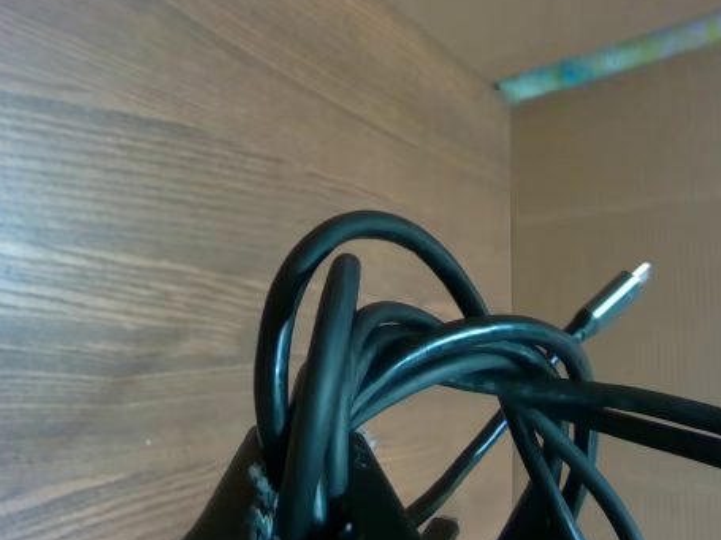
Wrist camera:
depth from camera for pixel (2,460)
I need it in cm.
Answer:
30.9 cm.
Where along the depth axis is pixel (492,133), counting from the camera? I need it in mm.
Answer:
865 mm.
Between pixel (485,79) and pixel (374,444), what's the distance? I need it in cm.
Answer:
60.9 cm.
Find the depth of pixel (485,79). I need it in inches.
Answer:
33.9 in.
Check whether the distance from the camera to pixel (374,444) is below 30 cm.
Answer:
Nope.
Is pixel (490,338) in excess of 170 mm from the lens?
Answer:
Nope.
